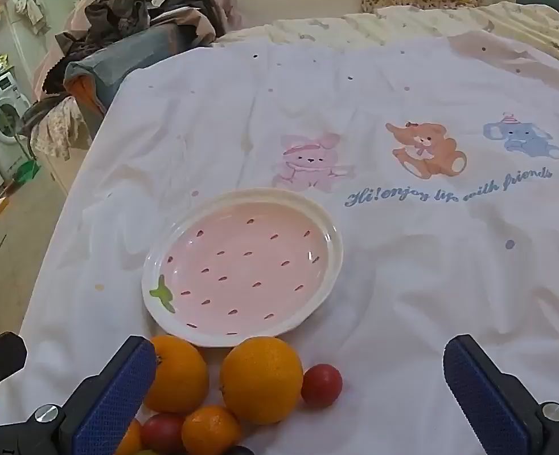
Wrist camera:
Which is more close to camera, the dark red tomato at (164,433) or the pink plate at (243,266)? The dark red tomato
I want the one farther from the camera, the spot at (304,395) or the white bedsheet at (456,271). The white bedsheet at (456,271)
Is the separation between the spot at (177,286) and the camera under 240 millimeters? No
Give the depth of the spot at (69,104) relative to the camera. 756 millimeters
The spot at (280,135) nearer to the lens than the spot at (257,280)? No
